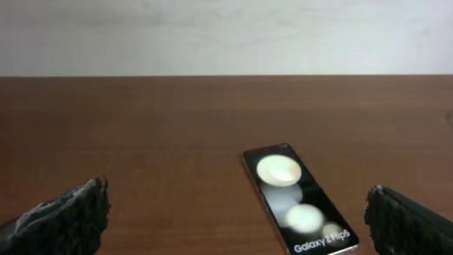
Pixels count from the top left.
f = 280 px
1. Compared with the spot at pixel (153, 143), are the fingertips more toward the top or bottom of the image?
bottom
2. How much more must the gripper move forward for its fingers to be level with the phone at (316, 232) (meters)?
0.122 meters
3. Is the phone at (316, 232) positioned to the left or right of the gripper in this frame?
right
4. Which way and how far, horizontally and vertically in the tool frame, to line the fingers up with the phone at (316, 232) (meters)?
right: 0.074 meters, down: 0.170 meters
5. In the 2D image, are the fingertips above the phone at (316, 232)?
yes
